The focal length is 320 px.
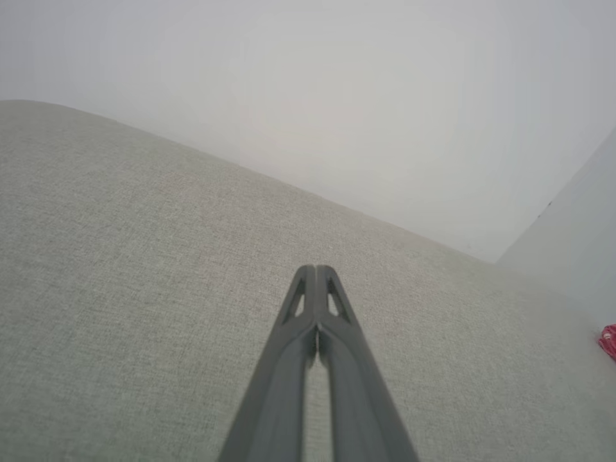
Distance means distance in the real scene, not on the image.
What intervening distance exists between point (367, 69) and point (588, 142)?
1.709 ft

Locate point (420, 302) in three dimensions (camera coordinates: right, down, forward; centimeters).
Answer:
(12.3, 7.8, 34.2)

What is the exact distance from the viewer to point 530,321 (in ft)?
1.371

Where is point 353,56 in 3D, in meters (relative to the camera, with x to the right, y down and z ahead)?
(0.080, -0.307, 0.541)

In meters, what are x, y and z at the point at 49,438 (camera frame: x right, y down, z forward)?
(-0.125, 0.100, 0.152)

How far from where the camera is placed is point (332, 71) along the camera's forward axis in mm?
554

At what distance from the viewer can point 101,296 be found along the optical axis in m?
0.215

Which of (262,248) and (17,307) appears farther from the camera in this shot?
(262,248)

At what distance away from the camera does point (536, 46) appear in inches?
21.17

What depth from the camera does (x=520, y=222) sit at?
0.749 metres

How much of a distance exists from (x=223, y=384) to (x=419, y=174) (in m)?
0.594

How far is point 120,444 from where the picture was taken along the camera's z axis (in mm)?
162

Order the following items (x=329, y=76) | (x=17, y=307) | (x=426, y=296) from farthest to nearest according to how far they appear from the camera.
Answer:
1. (x=329, y=76)
2. (x=426, y=296)
3. (x=17, y=307)

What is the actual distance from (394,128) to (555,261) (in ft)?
1.909

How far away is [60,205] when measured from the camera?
267mm

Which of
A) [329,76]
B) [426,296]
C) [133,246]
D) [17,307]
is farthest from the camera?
[329,76]

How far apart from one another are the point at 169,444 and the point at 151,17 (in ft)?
1.939

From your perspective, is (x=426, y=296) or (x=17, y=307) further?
(x=426, y=296)

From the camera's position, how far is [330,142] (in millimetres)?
625

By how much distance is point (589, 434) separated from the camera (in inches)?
11.37

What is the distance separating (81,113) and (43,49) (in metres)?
0.188

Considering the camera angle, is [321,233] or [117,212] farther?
[321,233]

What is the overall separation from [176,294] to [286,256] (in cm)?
11.2
